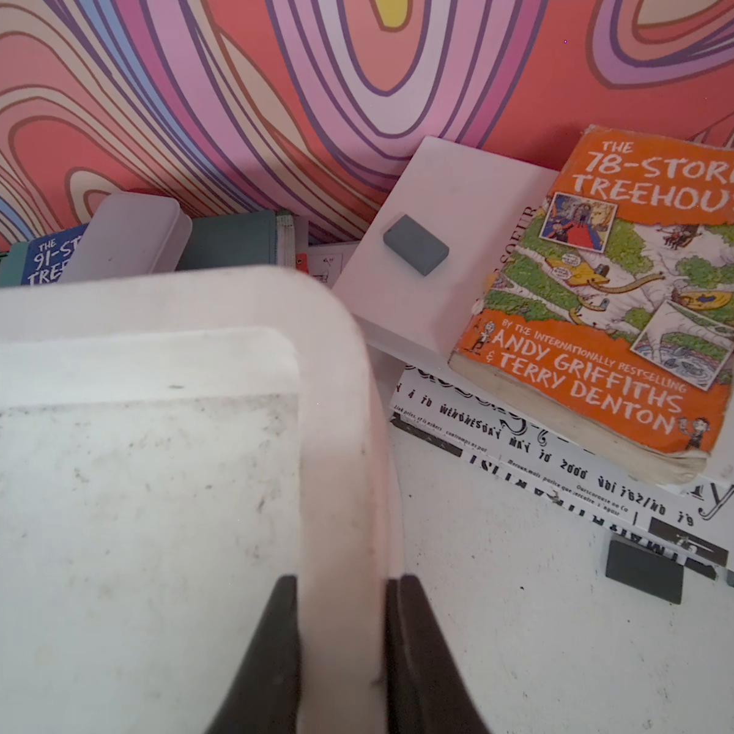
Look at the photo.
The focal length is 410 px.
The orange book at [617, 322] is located 8.5in from the end effector's fingertips.
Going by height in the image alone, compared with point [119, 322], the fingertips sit lower.
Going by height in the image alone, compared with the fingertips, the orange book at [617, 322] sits higher.
